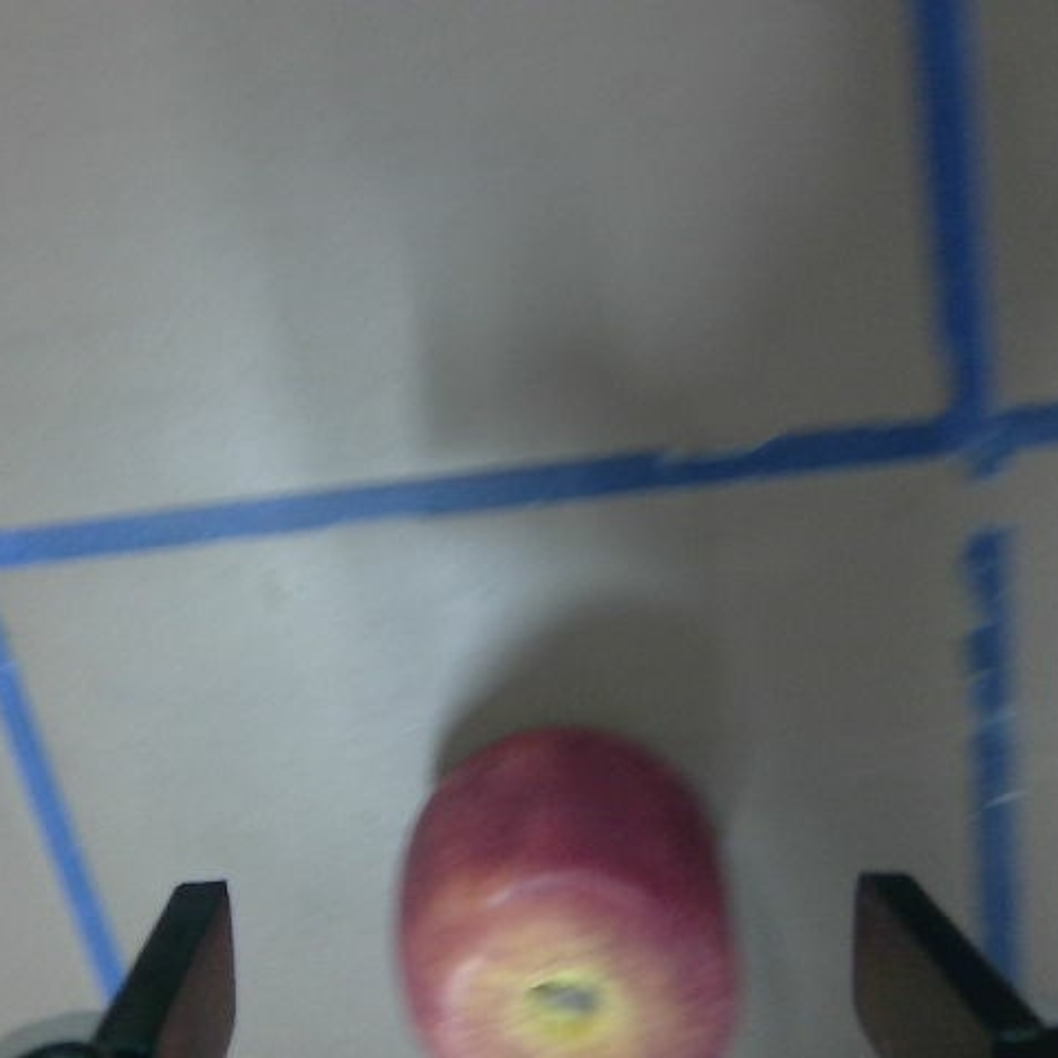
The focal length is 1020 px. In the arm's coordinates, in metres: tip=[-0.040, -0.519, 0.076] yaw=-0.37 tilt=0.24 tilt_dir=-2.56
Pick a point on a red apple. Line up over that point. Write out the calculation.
Red apple: at (567, 904)
Where the gripper would land: (562, 661)
Error right in the image ~ 0.003 m
Error up in the image ~ -0.025 m
Image right, in the arm's axes = (cos(yaw), sin(yaw)) = (cos(-0.37), sin(-0.37)) = (0.932, -0.362)
Image up, in the arm's axes = (-sin(yaw), cos(yaw)) = (0.362, 0.932)
Move = error right * image right + error up * image up = 0.003 * (0.932, -0.362) + (-0.025) * (0.362, 0.932) = (-0.006, -0.024) m
Target = tip + move = (-0.040, -0.519) + (-0.006, -0.024) = (-0.046, -0.543) m
Length of the move = sqrt((-0.006)**2 + (-0.024)**2) = 0.025 m
Lined up before moving (within 0.02 m)? 0.025 >= 0.02, so no
